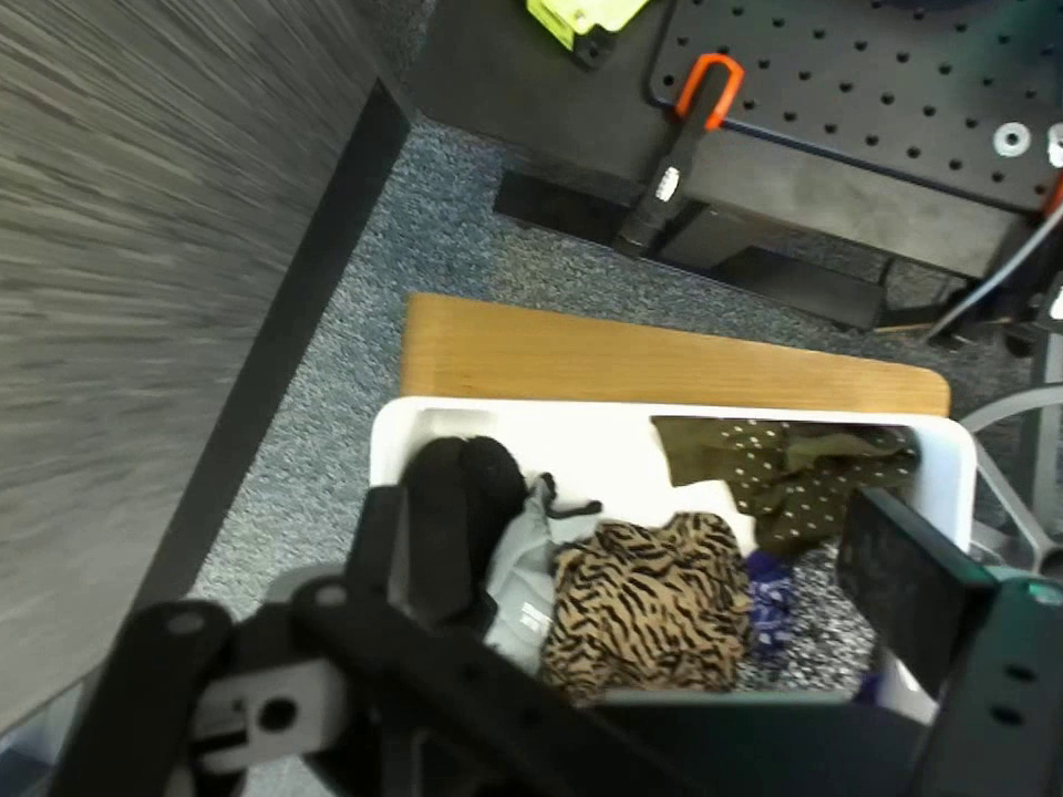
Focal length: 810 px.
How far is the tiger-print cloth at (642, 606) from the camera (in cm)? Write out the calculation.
Real size ≈ 15.7 cm
Opposite edges: (553, 614), (749, 598)
Size in the image = √((749 - 553)² + (614 - 598)²) = 197 px
Distance = focal length × real size / size in the image = 810 × 15.7 / 197 = 64.6 cm
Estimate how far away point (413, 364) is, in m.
0.712
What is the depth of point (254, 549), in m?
1.437
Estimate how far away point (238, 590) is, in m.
1.447
